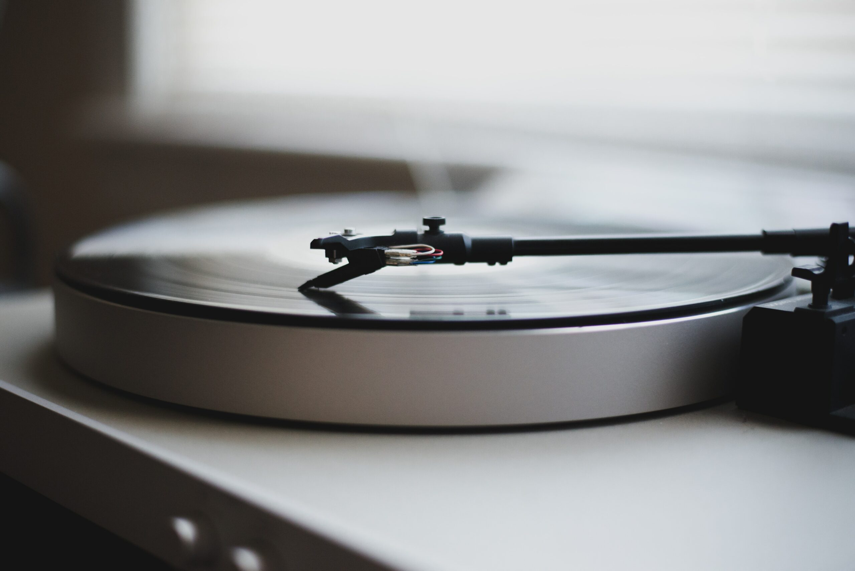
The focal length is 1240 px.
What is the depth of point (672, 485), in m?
0.450
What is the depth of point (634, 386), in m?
0.494
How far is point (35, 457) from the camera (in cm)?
50.5
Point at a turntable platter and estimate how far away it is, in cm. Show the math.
Pixel: (398, 322)
Endpoints: (60, 307), (788, 291)
Apparent size = sqrt((788 - 60)^2 + (307 - 291)^2) = 728 px
Physical size ≈ 29.5 cm
Depth = focal length * physical size / apparent size = 1240 * 29.5 / 728 = 50.2 cm
